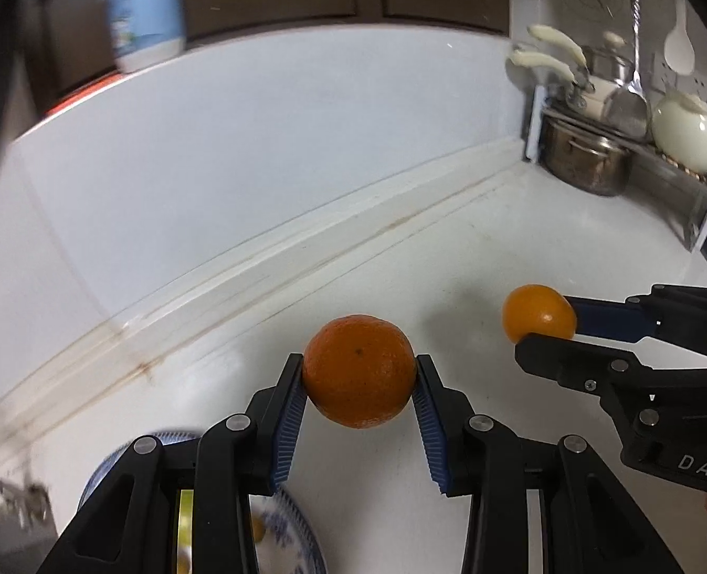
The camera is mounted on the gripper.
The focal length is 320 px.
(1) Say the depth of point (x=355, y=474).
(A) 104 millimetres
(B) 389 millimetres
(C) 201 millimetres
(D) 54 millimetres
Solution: C
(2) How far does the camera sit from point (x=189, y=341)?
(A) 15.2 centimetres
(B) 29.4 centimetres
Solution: B
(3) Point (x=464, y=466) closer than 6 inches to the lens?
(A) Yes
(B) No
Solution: A
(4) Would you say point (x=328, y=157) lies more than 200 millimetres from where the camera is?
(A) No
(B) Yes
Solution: B
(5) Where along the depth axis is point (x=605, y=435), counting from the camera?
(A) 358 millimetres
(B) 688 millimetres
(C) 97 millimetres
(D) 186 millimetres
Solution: D
